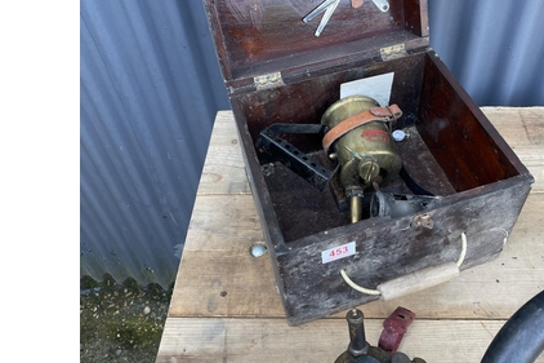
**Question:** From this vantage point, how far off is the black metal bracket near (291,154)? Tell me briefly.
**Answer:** About 0.991 metres from the camera.

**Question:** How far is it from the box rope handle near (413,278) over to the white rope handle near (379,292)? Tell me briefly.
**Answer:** roughly 0.041 metres

